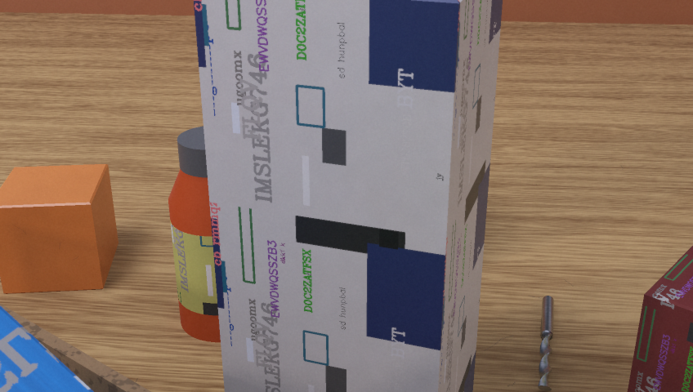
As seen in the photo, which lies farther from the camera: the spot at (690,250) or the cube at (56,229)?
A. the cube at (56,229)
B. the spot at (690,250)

A.

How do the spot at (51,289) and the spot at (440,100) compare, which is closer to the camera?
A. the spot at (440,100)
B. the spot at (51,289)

A.

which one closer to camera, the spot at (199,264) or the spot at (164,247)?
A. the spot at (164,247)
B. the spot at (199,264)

B.

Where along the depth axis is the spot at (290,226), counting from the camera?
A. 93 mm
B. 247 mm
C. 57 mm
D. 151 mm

B.

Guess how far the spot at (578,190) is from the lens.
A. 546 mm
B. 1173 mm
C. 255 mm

A.

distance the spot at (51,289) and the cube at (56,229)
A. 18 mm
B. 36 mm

B.

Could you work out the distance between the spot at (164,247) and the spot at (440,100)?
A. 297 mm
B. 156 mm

A.

